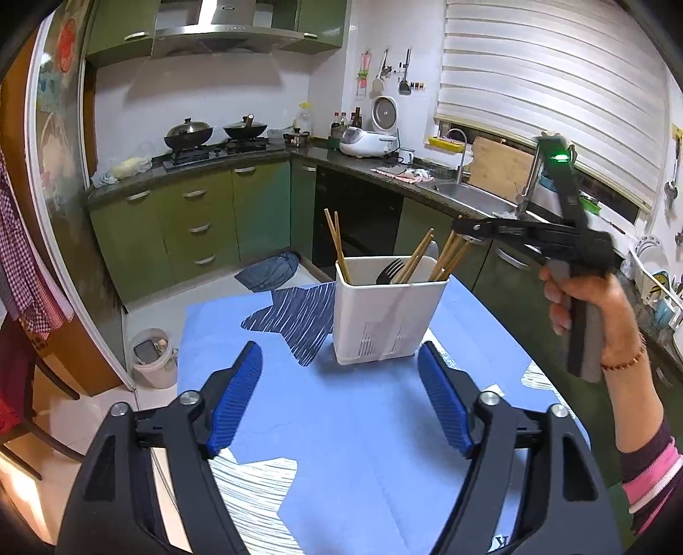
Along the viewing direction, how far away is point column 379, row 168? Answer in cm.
Approximately 118.3 cm.
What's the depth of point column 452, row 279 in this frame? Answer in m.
Approximately 0.616 m.
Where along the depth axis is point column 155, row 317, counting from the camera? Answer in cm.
Approximately 132.1 cm.
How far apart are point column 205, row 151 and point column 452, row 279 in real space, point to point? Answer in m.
roughly 1.551 m
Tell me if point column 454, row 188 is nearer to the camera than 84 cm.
No
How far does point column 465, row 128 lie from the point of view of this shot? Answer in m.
I'd estimate 1.236 m.
